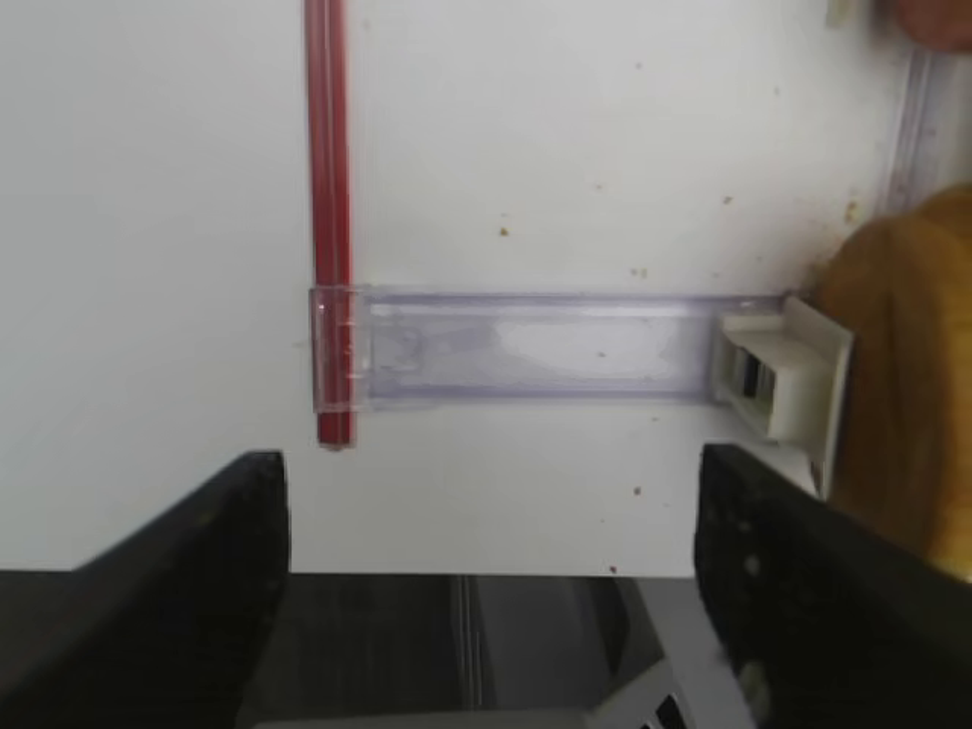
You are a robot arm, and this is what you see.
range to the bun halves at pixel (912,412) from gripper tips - 4in
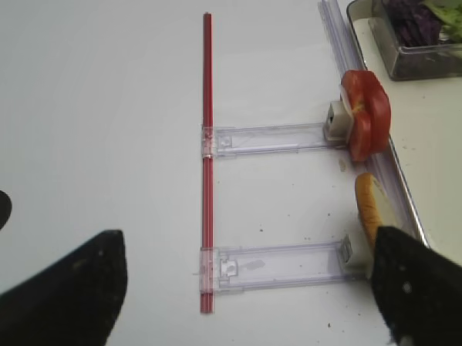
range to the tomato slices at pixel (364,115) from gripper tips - 10in
